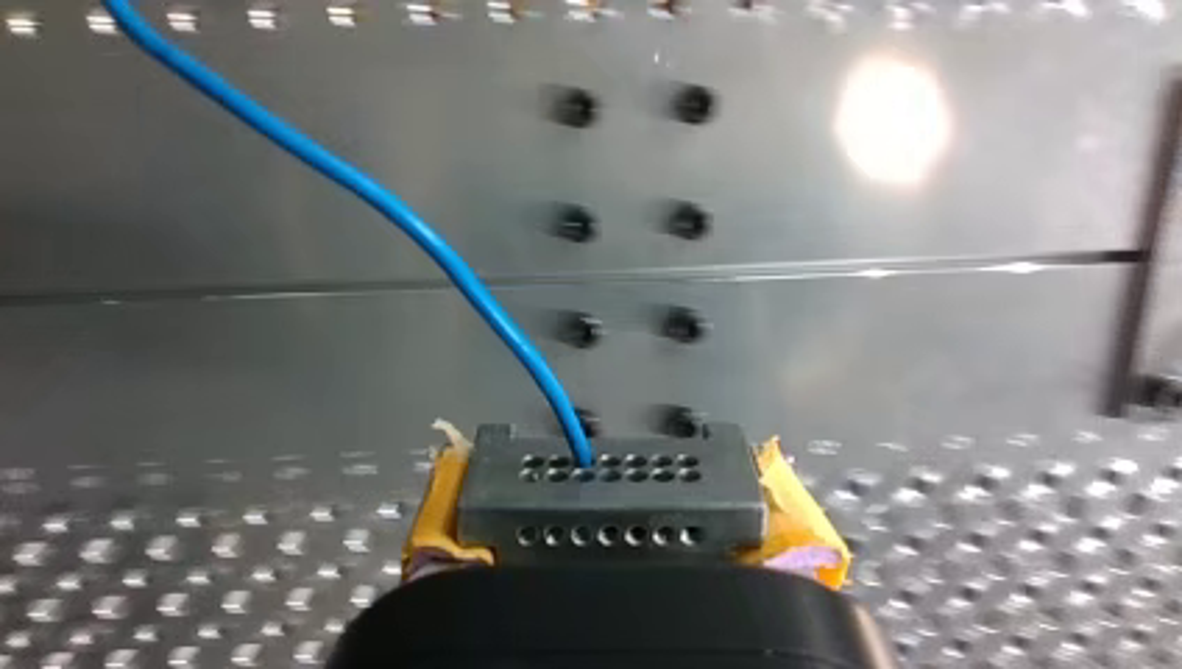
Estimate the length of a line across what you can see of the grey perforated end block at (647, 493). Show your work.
True size ≈ 3.9 cm
Edges: (461, 493), (759, 493)
Apparent size = 759 − 461 = 298 px
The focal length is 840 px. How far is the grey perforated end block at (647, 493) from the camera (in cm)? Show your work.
Distance = focal length × true size / apparent size = 840 × 3.9 / 298 = 11.0 cm
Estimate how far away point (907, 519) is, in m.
0.261
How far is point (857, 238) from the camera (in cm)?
23.3
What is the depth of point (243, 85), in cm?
21.6
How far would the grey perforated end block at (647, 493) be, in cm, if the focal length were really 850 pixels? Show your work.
Distance = focal length × true size / apparent size = 850 × 3.9 / 298 = 11.1 cm
